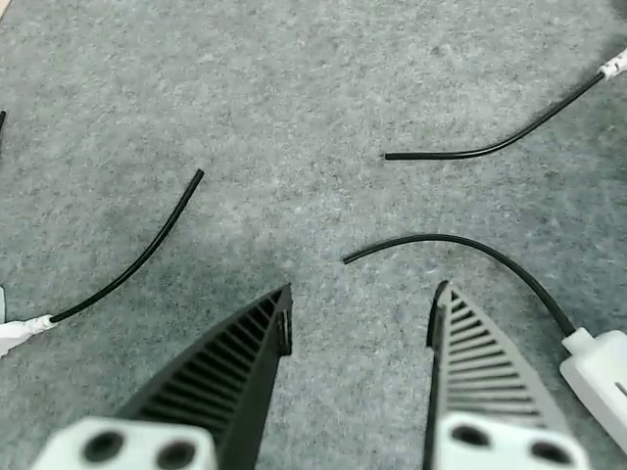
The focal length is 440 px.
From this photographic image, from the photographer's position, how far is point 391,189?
0.243 m

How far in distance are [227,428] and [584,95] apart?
25.2cm

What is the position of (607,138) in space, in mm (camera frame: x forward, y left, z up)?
(228, -152, 50)

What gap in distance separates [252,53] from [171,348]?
19.7cm

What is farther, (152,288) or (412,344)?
(152,288)

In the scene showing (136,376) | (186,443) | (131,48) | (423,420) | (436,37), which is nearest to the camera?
(186,443)

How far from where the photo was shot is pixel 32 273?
0.277 meters

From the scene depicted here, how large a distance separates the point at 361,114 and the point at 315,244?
0.085 meters

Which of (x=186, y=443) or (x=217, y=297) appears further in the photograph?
(x=217, y=297)

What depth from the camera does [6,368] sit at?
10.14 inches

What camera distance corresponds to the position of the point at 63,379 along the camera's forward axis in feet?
0.812

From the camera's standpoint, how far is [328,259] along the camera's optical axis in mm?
236

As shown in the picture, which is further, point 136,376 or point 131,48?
point 131,48

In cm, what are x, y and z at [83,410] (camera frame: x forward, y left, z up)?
(23.9, 12.3, -9.4)

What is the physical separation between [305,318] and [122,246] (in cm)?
12.3

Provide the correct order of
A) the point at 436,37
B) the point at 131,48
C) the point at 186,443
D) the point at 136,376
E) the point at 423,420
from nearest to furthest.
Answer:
the point at 186,443 → the point at 423,420 → the point at 136,376 → the point at 436,37 → the point at 131,48

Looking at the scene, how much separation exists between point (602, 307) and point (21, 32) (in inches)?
17.85

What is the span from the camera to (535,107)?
24.3 cm

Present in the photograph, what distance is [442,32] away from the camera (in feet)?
0.897

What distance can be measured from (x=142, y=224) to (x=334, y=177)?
0.121 m

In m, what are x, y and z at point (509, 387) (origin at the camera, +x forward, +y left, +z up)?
(0.082, -0.036, -0.028)

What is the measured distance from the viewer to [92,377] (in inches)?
9.61

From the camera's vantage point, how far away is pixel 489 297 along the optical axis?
21.3cm
